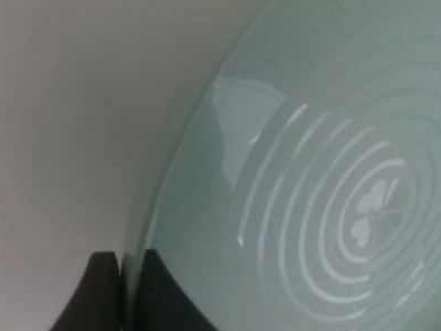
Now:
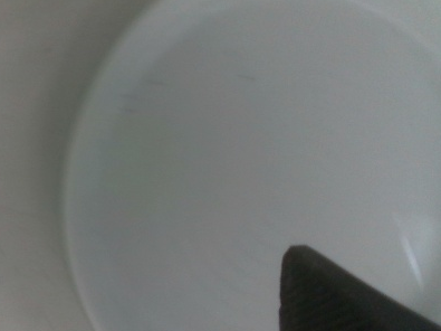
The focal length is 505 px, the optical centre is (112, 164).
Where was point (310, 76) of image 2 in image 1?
out of view
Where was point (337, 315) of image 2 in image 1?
on the gripper
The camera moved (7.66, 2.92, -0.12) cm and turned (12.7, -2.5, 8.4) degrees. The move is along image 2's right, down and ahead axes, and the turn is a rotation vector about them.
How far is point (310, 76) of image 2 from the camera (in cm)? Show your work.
Match in image 1: out of view, so can't triangulate
Depth by eye ≈ 20.6 cm
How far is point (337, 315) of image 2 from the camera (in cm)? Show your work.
Match in image 1: it moves with the camera, so can't triangulate
Depth by eye ≈ 9.2 cm
